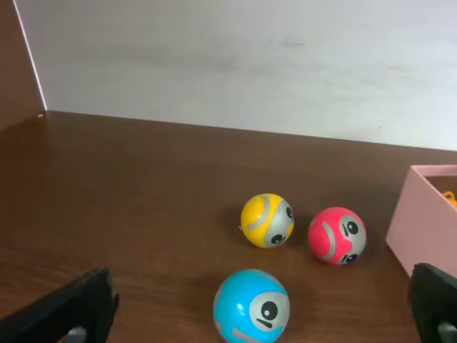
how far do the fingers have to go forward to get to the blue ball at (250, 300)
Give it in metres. 0.086 m
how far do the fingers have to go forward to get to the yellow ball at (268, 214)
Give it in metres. 0.197 m
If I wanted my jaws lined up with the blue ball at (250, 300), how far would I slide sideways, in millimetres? 10 mm to the left
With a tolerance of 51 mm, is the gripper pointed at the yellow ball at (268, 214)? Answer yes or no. No
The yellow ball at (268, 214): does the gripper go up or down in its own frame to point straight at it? Down
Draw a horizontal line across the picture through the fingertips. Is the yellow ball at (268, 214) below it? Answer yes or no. No
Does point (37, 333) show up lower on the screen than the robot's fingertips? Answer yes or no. Yes
